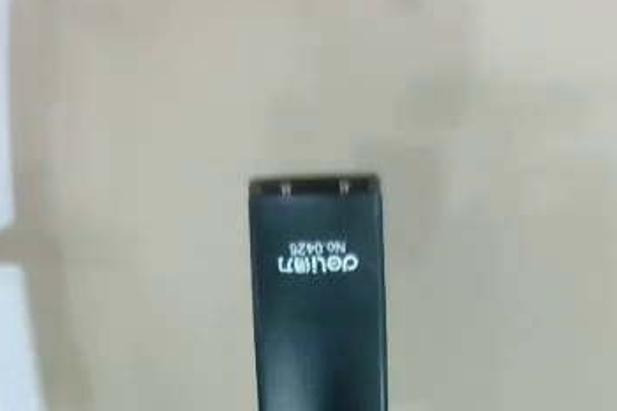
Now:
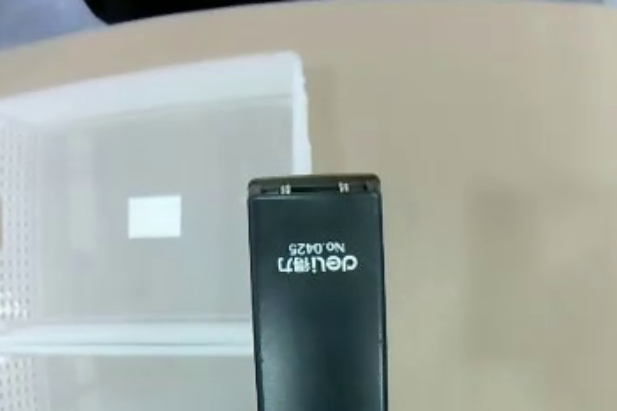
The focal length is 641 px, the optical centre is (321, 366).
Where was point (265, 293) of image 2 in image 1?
moved
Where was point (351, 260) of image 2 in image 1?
moved
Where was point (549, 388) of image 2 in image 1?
[397, 309]
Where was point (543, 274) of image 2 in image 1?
[381, 123]
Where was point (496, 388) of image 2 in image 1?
hidden
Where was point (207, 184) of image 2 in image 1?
out of view
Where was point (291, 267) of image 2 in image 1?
moved
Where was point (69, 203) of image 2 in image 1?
out of view
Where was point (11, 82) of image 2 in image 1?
out of view
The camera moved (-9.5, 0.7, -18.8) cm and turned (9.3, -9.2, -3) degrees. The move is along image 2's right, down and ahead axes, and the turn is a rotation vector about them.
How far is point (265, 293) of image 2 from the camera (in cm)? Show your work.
Match in image 1: it moved, so can't triangulate
Depth by eye ~ 12.0 cm
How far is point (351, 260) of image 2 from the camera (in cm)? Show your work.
Match in image 1: it moved, so can't triangulate
Depth by eye ~ 11.9 cm
